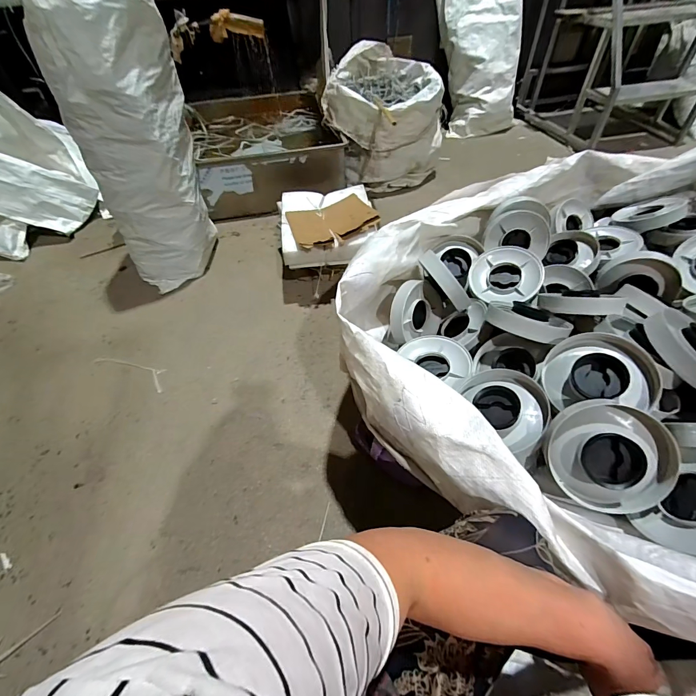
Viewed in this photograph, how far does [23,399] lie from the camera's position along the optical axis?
106.2cm

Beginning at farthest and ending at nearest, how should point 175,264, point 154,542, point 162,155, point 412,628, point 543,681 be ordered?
1. point 175,264
2. point 162,155
3. point 154,542
4. point 543,681
5. point 412,628

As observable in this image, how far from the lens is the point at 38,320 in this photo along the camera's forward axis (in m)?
1.245

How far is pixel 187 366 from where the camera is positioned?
1146mm

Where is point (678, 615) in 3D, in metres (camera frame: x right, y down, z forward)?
(0.339, 0.275, 0.362)

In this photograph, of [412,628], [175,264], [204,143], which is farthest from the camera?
[204,143]

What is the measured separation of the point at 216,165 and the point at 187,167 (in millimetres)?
399

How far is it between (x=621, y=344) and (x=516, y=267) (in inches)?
11.99

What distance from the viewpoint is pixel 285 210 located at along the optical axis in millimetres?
1304

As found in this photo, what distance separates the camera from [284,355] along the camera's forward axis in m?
1.150

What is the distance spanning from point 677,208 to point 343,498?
1.146 metres

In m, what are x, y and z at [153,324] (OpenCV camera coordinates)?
(-0.706, -0.084, 1.278)

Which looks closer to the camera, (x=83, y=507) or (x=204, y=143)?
(x=83, y=507)

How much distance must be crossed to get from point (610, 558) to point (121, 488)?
1.018m

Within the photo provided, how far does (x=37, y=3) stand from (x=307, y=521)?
1.305m

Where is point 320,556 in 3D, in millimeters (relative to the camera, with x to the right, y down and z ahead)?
(-19, 142, 240)

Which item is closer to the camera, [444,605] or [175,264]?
[444,605]

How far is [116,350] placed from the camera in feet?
3.853

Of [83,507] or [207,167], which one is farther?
[207,167]

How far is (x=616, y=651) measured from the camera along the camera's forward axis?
0.312m

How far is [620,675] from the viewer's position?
0.310m

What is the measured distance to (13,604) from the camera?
751 mm

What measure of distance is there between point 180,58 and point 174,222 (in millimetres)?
1338
